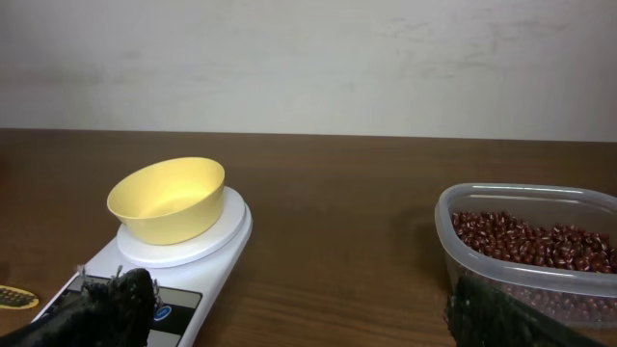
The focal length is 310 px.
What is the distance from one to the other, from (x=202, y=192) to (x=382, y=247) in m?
0.224

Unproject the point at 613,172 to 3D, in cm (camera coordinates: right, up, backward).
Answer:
(44.0, 0.1, -44.4)

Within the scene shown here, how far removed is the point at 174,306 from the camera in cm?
27.4

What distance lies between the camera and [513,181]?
17.46 inches

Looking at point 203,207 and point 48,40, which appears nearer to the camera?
point 203,207

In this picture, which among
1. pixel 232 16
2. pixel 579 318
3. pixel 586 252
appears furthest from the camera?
pixel 232 16

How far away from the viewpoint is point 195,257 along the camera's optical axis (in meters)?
0.310

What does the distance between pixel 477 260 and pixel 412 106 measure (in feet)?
1.294

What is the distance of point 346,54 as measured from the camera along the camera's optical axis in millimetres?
552

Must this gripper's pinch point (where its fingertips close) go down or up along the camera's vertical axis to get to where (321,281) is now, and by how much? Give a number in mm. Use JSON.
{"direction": "down", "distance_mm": 74}

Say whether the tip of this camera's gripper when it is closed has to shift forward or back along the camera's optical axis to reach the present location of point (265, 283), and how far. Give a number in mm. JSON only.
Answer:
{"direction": "forward", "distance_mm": 221}

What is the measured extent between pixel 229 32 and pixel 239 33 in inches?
0.75

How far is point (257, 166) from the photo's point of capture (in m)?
0.539

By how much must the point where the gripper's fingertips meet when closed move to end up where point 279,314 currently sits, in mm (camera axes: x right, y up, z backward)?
(-24, -94, -189)

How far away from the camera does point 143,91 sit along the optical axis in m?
0.683

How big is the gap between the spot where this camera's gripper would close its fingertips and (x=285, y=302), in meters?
0.220

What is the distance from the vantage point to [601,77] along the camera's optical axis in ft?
1.589

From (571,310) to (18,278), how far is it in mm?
534

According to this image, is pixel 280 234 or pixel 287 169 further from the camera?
pixel 287 169

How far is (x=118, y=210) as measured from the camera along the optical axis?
12.43 inches

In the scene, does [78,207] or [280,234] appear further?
[78,207]

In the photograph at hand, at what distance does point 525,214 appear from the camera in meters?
0.305

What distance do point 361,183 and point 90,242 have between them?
37.1 cm

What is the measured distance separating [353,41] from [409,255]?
378mm

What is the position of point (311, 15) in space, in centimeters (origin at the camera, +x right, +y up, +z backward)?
(1.0, 27.0, -53.5)

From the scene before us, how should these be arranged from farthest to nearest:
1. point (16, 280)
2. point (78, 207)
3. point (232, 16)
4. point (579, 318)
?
point (232, 16), point (78, 207), point (16, 280), point (579, 318)

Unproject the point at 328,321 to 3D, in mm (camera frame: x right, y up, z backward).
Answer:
(20, -131, -274)
